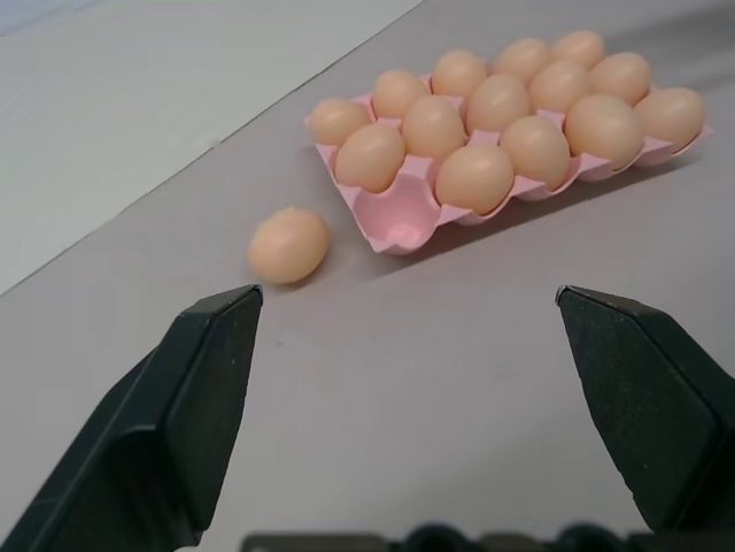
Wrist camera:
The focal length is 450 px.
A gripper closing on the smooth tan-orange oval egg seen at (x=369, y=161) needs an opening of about 3.6 centimetres.
